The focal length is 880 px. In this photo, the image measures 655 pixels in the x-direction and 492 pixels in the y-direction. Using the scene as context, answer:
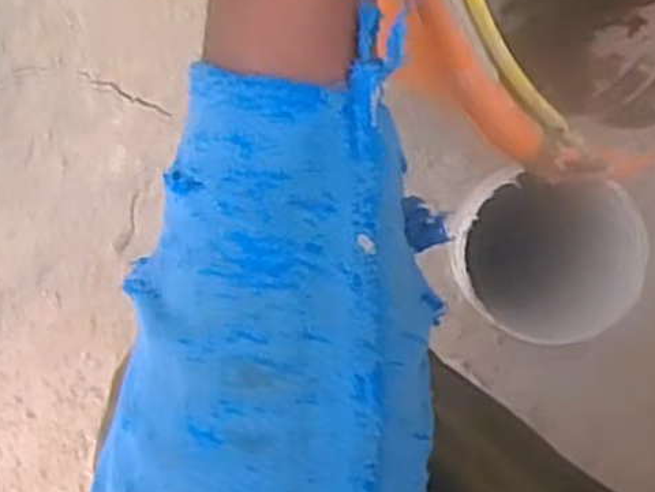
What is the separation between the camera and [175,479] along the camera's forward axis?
0.809 ft

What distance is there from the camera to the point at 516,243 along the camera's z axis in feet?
1.89

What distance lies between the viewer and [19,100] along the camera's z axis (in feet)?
1.91

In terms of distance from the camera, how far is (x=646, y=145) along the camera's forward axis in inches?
16.41

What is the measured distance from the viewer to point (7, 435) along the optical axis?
609mm

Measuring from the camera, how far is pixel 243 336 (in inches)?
9.44

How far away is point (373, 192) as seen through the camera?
24.7 centimetres

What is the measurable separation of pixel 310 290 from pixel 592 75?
28.4cm

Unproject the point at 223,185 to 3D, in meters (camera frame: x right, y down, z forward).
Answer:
(-0.029, -0.017, 0.241)

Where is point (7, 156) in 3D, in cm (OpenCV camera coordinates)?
(-22.3, -6.2, 58.7)

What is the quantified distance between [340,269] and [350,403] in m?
0.04

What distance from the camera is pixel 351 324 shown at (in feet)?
0.81

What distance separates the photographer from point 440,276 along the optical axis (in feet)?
2.01

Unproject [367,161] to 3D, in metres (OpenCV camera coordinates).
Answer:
(0.010, -0.023, 0.244)
